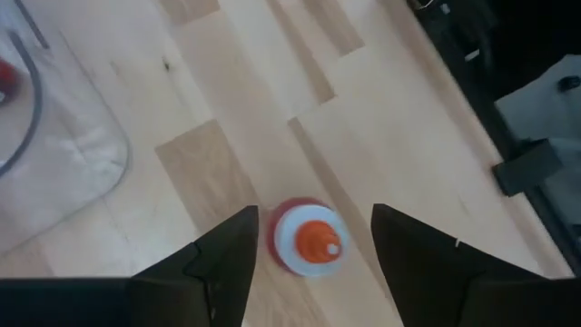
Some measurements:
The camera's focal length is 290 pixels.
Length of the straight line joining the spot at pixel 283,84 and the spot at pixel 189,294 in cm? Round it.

around 19 cm

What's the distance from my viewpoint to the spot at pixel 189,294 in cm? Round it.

around 5 cm

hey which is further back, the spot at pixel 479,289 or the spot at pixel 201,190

the spot at pixel 201,190

